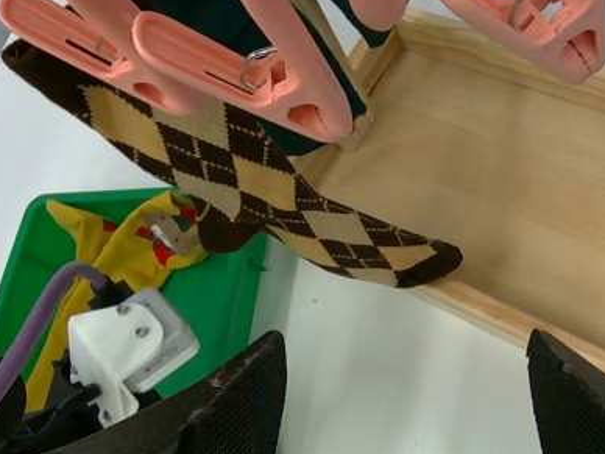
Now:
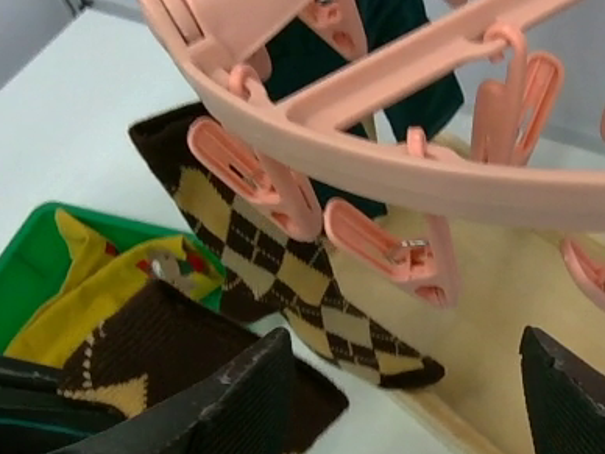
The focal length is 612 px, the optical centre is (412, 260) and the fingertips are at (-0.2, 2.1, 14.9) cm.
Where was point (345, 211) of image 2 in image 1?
[161, 25]
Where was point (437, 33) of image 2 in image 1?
out of view
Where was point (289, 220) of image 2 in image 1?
[158, 92]
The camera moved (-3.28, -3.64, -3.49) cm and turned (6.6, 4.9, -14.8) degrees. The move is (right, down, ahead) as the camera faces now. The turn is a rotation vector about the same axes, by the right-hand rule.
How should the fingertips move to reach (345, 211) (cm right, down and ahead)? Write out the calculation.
In image 1: (161, 25)
Lens distortion: small
With the camera's turn undone = (161, 25) rotated by (-6.6, -4.9, 14.8) degrees = (170, 34)
Parallax in y = 34 - 211 = -177 px
Pixels from centre = 34 - 260 = -226 px
Depth = (focal length * move down - pixels from centre * move ahead) / parallax = (612 * (-3.64) - (-226) * (-3.49)) / (-177) = (-2227.68 - 788.74) / (-177) = -3016.42 / (-177) = 17.0 cm
Right of the camera = (x - centre x) * depth / focal length = (345 - 412) * 17.0 / 612 = -1.9 cm
Down from the camera = (y - centre y) * depth / focal length = (211 - 260) * 17.0 / 612 = -1.4 cm
From the fingertips = (right, down, depth) - fingertips = (-1.9, -1.4, 17.0) - (-0.2, 2.1, 14.9) = (-1.7, -3.5, 2.1) cm
Would closing now pinch that exact spot? no
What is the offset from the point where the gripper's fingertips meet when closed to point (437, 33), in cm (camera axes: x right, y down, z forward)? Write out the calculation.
In image 1: out of view, so can't triangulate
Depth by eye ~ 16.1 cm
Right of the camera = (x - centre x) * depth / focal length = (437 - 412) * 16.1 / 612 = 0.7 cm
Down from the camera = (y - centre y) * depth / focal length = (33 - 260) * 16.1 / 612 = -6.0 cm
From the fingertips = (right, down, depth) - fingertips = (0.7, -6.0, 16.1) - (-0.2, 2.1, 14.9) = (0.9, -8.1, 1.2) cm
Would closing now pinch that exact spot? no
